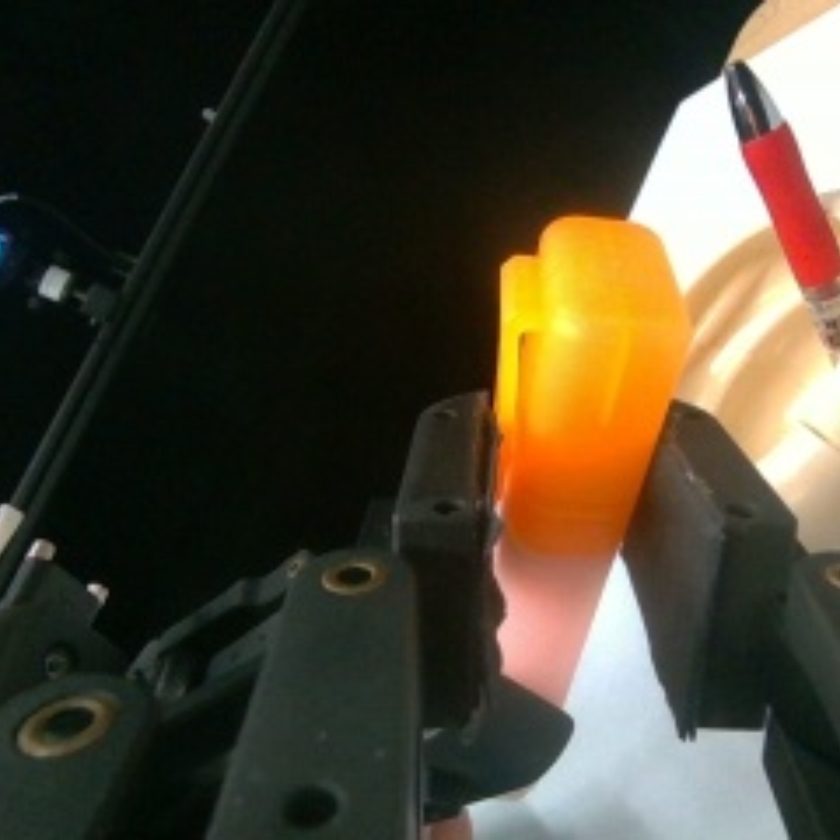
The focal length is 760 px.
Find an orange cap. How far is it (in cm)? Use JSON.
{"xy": [596, 330], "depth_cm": 8.2}
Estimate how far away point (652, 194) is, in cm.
54.3
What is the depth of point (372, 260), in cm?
103.7
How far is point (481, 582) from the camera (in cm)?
7.7
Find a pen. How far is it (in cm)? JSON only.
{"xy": [768, 141], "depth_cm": 16.8}
